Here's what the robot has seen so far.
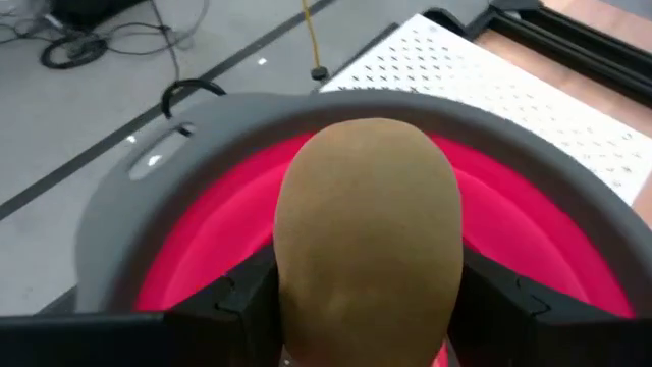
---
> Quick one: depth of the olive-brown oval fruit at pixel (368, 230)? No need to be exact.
About 7 centimeters
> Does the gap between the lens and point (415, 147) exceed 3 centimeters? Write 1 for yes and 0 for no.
1
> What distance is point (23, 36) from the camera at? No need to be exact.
About 181 centimeters
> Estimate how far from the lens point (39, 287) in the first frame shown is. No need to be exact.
About 117 centimeters
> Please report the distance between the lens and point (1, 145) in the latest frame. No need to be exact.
About 147 centimeters
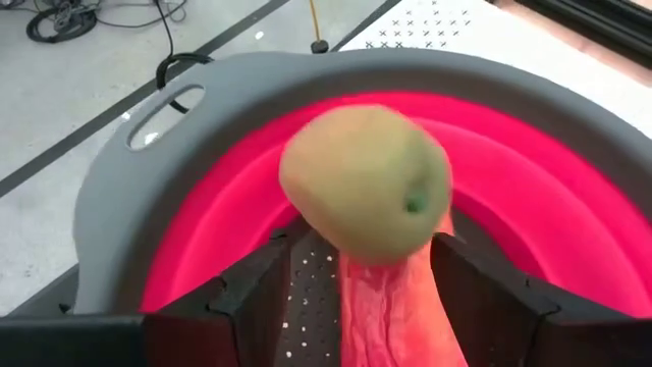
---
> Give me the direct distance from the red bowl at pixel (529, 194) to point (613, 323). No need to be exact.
About 11 centimeters
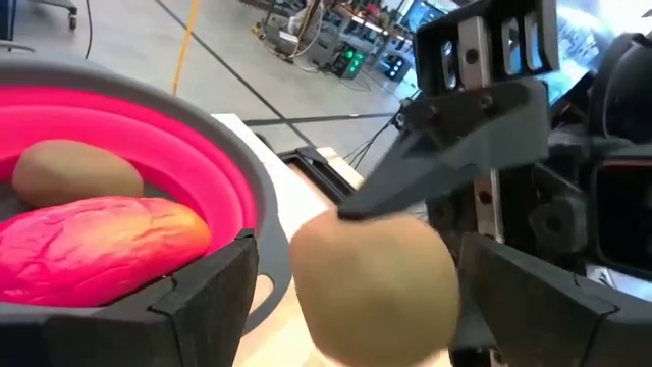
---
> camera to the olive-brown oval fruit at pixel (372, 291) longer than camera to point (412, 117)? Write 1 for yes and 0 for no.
0
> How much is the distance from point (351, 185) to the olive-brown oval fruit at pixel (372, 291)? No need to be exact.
About 66 centimeters
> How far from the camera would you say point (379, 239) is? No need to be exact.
About 9 centimeters
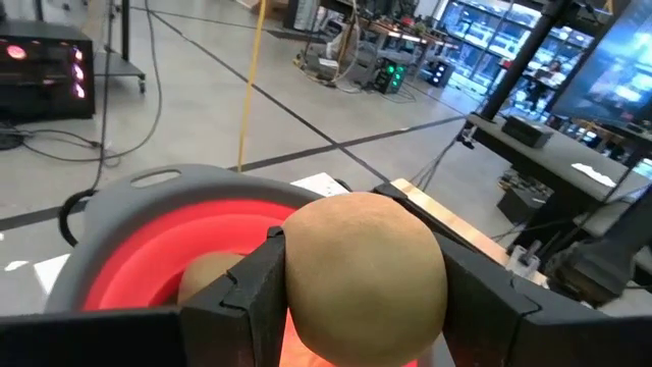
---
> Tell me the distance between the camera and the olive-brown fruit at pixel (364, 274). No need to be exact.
About 7 centimeters
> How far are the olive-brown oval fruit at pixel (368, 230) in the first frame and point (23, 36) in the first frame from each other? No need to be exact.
About 256 centimeters
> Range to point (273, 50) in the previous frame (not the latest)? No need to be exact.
About 424 centimeters
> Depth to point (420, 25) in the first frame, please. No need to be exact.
About 30 centimeters
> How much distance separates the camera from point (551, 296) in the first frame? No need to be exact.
About 6 centimeters
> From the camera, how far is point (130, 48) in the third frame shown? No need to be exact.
About 244 centimeters
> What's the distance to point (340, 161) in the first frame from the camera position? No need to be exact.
About 7 centimeters
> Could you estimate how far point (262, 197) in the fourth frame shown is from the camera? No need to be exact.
About 26 centimeters
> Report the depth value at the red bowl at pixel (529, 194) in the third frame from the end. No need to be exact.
About 14 centimeters
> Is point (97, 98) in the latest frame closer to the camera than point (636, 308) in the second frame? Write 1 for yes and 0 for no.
0
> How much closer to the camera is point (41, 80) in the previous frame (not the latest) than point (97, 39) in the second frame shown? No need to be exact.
142 centimeters
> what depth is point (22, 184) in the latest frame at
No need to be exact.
About 149 centimeters
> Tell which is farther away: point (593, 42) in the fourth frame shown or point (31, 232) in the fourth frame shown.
Point (31, 232) in the fourth frame shown
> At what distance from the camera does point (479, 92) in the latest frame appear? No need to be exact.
About 518 centimeters
